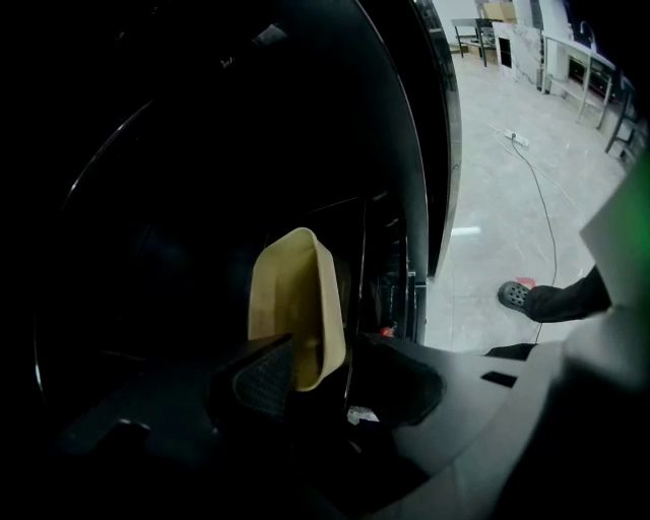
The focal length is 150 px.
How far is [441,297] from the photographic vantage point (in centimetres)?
61.9

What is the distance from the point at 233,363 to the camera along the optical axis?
49mm

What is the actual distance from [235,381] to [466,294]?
87.7 cm

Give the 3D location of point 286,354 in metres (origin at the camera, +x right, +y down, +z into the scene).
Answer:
(-0.025, 0.062, 0.087)

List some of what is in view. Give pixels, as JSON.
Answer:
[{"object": "tan container", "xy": [296, 306]}]

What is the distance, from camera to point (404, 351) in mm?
60

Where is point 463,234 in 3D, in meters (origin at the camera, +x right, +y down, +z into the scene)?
(0.727, -0.132, 0.640)

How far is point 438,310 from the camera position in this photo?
23.95 inches

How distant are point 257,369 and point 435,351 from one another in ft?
0.265

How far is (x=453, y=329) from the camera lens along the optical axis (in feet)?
1.784

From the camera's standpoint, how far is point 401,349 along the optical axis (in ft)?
0.205

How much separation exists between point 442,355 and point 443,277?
0.794 metres

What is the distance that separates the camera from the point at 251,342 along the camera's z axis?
0.074 meters

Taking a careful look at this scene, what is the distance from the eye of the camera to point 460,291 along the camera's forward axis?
57.9cm

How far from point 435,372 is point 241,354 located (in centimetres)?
8.0
